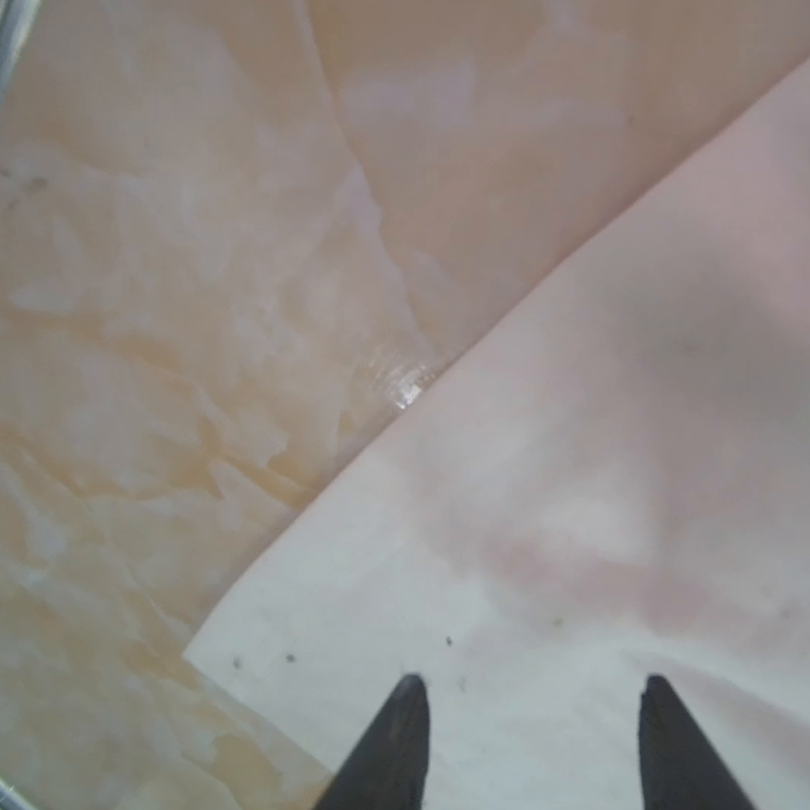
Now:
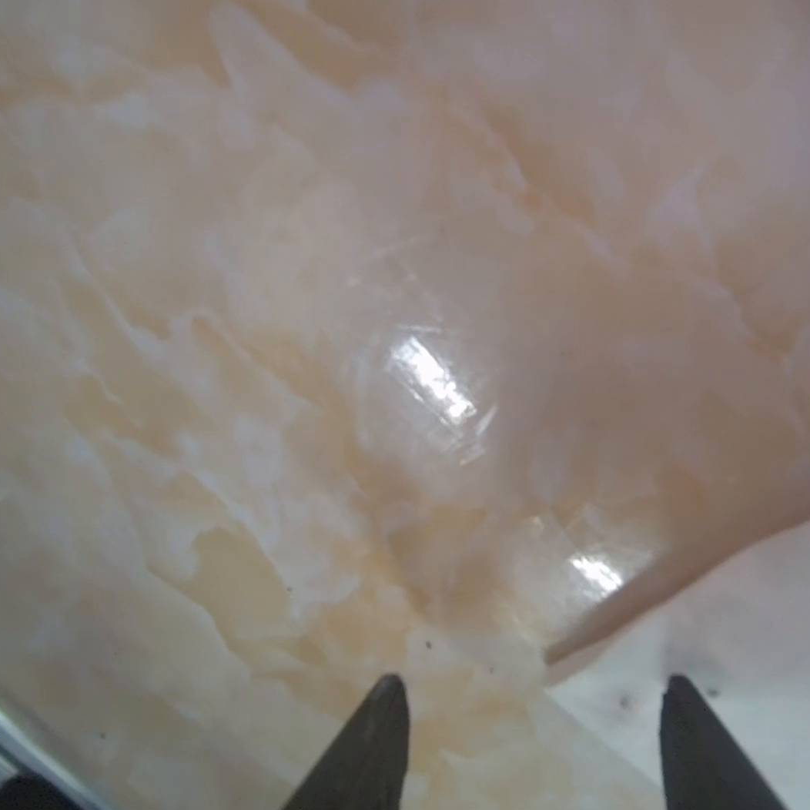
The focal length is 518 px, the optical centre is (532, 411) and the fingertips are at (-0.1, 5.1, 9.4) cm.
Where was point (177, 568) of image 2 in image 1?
[202, 756]
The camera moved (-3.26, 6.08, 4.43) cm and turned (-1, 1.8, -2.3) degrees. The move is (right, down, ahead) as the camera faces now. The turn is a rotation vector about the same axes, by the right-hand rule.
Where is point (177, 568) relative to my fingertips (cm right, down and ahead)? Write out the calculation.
In image 1: (202, 756)
Lens distortion: small, but non-square pixels can throw off triangulation
Estimated depth ~ 11.6 cm
Right of the camera ~ -8.0 cm
Down from the camera ~ 3.3 cm
Offset = (right, down, depth) - fingertips = (-8.0, 3.3, 11.6) - (-0.1, 5.1, 9.4) = (-7.9, -1.8, 2.2) cm
Would closing now pinch that exact spot? no
